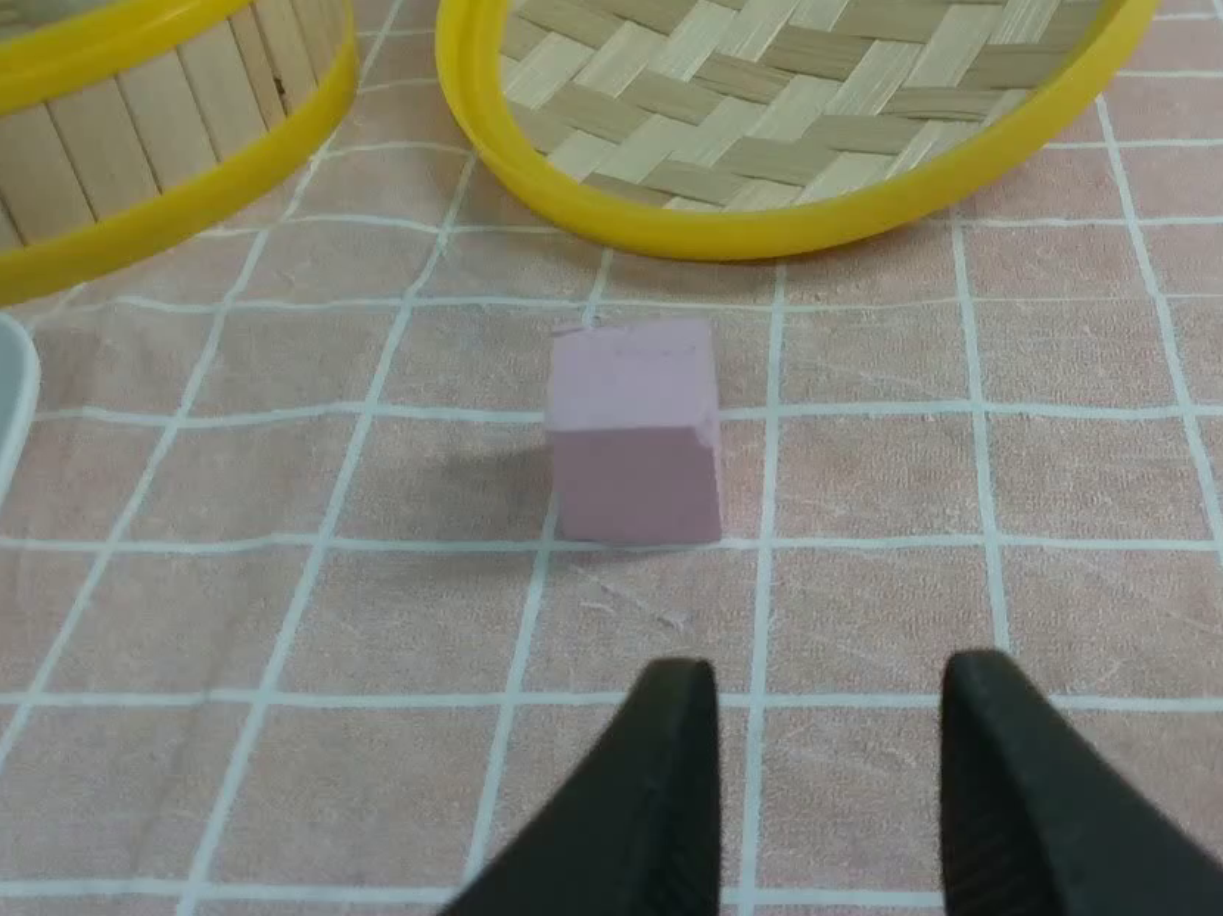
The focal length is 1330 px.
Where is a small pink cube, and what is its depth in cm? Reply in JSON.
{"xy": [634, 420], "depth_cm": 27.1}
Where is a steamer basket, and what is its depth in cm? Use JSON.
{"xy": [25, 152], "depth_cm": 35.3}
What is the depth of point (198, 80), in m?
0.38
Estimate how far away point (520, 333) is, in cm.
34.9
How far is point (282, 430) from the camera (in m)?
0.33
